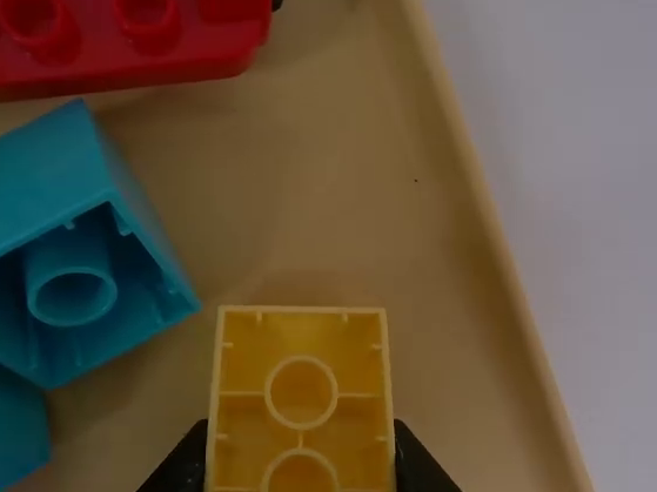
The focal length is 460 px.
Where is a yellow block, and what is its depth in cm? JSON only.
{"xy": [300, 431], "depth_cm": 8.0}
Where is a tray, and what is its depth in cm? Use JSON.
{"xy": [493, 242], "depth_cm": 10.1}
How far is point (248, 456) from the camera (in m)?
0.082
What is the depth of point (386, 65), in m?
0.096
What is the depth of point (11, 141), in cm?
7.7
